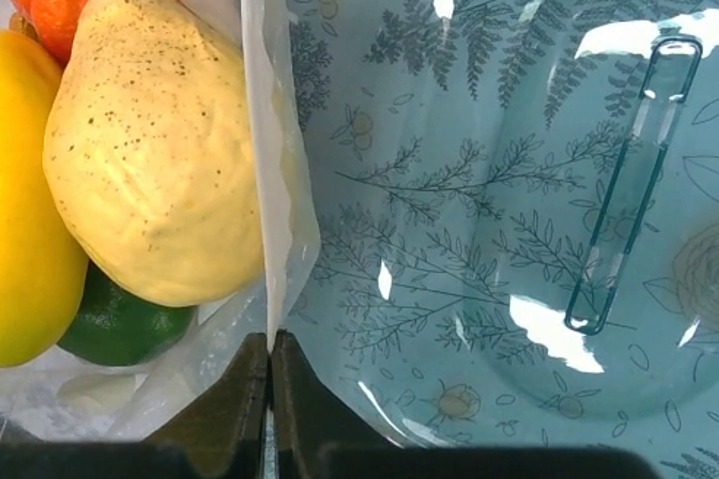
the food at (8, 270) left-right relation to gripper ... left
gripper advance to level with the food at (8, 270) ... 1.1 inches
